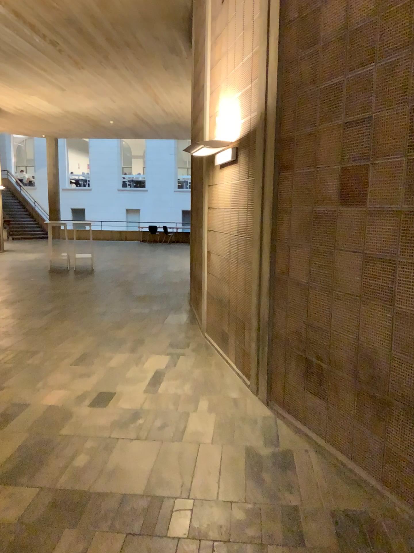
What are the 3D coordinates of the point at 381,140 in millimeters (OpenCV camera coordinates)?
(913, -705, 2420)

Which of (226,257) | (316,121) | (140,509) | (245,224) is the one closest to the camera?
(140,509)

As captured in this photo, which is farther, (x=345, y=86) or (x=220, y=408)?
(x=220, y=408)

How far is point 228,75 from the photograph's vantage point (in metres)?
4.02

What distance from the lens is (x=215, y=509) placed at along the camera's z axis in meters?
2.40

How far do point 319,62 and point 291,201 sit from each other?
2.94 feet

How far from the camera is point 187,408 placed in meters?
3.61

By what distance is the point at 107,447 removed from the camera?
2.99m

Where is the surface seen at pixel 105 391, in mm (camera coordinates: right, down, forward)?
(-860, 976, 3877)

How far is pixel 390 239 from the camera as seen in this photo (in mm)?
2391

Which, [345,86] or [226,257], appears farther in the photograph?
[226,257]

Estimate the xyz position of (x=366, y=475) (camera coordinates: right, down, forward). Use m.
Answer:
(0.89, 1.13, 2.59)

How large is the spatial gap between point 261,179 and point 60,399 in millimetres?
2394

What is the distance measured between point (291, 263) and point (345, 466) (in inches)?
53.5

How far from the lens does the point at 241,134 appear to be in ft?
13.1

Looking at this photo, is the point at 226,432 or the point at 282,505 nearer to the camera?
the point at 282,505

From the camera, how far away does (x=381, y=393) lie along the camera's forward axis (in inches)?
98.2

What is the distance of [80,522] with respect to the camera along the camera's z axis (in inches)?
89.9

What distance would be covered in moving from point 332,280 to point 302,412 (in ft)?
3.29

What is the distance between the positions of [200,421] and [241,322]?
1093 mm

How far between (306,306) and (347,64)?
59.5 inches

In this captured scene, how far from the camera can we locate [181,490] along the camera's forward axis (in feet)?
8.41

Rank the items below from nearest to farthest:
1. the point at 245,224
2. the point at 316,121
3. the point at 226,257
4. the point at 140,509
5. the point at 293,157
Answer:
the point at 140,509, the point at 316,121, the point at 293,157, the point at 245,224, the point at 226,257
